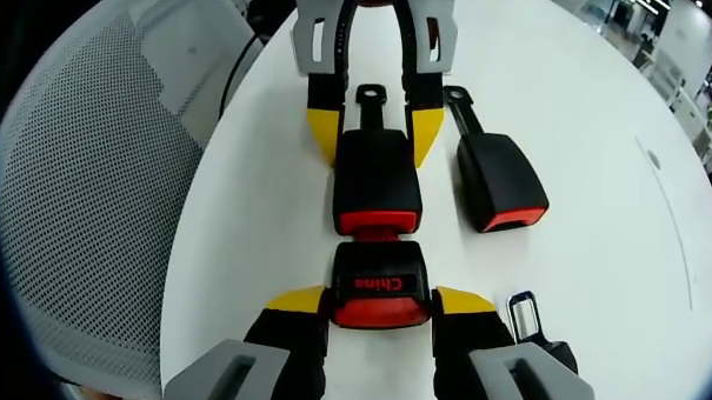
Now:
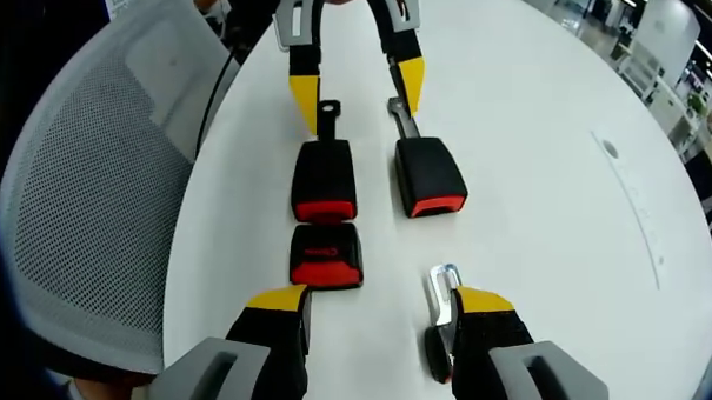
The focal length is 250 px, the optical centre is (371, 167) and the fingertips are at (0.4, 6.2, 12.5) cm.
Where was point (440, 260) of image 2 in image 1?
[515, 286]
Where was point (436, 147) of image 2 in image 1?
[506, 146]
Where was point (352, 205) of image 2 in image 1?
[416, 217]
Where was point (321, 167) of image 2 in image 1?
[370, 166]
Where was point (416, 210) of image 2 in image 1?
[491, 223]
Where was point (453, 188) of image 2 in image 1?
[535, 199]
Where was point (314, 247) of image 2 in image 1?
[368, 276]
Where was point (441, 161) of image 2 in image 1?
[516, 164]
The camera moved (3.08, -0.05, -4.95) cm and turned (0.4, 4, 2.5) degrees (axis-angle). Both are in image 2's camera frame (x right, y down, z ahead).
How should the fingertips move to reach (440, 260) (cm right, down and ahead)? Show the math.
Same point in image 1: (515, 286)
Lens distortion: too large to triangulate
Depth by eye ≈ 18.8 cm
Right of the camera ≈ 5.7 cm
Down from the camera ≈ 7.6 cm
Offset = (right, down, depth) − fingertips = (5.7, 7.6, 18.8) − (0.4, 6.2, 12.5) = (5.3, 1.4, 6.3) cm
Is that point where the fingertips would close? no
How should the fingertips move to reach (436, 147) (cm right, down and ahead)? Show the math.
Same point in image 1: (506, 146)
Lens distortion: too large to triangulate
Depth by eye ≈ 21.9 cm
Right of the camera = (x − centre x) × depth / focal length = (436 − 371) × 21.9 / 250 = 5.7 cm
Down from the camera = (y − centre y) × depth / focal length = (147 − 167) × 21.9 / 250 = -1.8 cm
Offset = (right, down, depth) − fingertips = (5.7, -1.8, 21.9) − (0.4, 6.2, 12.5) = (5.3, -8.0, 9.4) cm
Is that point where the fingertips would close? no
